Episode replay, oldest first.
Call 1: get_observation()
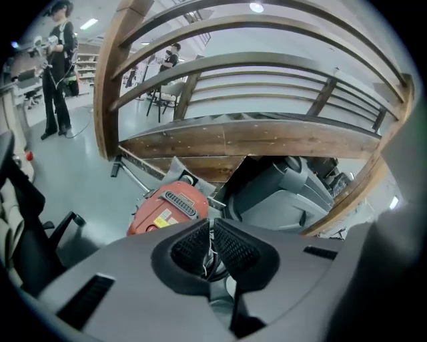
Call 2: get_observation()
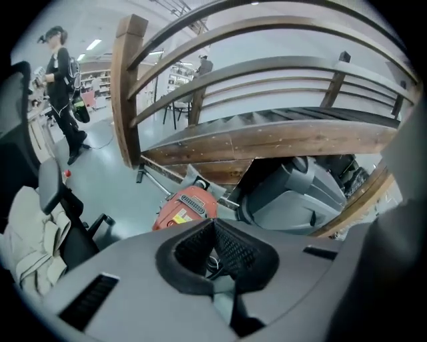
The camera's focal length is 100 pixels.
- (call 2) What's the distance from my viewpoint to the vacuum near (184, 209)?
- Around 39.0 centimetres.
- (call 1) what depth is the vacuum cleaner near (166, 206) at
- 29.4 centimetres from the camera.
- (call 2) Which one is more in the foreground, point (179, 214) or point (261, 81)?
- Point (179, 214), by the look of it.
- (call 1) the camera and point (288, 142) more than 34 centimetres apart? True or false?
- true
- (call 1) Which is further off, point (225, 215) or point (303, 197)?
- Point (225, 215), by depth.
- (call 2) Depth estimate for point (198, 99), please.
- I'd estimate 169.6 centimetres.
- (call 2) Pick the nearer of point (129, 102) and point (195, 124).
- Point (129, 102) is closer.
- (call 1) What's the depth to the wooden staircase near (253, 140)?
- Roughly 51.1 centimetres from the viewpoint.
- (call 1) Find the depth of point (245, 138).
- Roughly 51.8 centimetres from the viewpoint.
